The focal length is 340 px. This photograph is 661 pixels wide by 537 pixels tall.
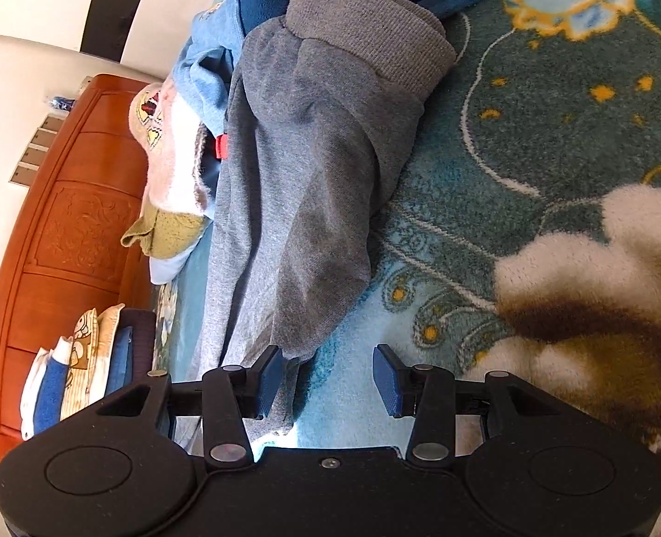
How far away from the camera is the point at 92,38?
1.234m

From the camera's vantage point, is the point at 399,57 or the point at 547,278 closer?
the point at 547,278

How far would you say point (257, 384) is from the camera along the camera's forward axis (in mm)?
94

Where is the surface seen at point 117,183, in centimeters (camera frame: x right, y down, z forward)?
(-82.2, -32.8, 111.9)

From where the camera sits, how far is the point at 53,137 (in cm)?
112.5

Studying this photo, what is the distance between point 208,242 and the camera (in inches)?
21.25

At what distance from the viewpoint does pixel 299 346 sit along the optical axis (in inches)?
6.72

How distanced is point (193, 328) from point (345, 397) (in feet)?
1.337

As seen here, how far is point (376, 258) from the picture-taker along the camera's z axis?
179mm

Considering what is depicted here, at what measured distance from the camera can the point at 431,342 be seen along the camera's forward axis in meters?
0.137

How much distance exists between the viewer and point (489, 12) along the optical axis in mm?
140

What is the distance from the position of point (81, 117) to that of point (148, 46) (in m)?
0.604

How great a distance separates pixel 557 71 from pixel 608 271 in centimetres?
8.7

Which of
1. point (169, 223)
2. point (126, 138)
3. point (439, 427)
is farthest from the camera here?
point (126, 138)

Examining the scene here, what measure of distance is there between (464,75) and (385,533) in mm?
191

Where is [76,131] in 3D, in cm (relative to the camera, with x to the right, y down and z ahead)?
(-108.9, -58.5, 109.1)

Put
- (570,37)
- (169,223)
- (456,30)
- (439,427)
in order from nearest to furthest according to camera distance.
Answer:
(439,427)
(570,37)
(456,30)
(169,223)

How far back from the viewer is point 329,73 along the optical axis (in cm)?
14.4

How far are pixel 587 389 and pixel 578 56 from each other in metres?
0.128

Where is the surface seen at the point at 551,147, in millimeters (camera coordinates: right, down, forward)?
(83, -46, 105)

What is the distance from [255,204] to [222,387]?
0.659 feet

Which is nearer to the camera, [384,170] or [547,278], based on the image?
[547,278]

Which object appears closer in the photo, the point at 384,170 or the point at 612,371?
the point at 612,371
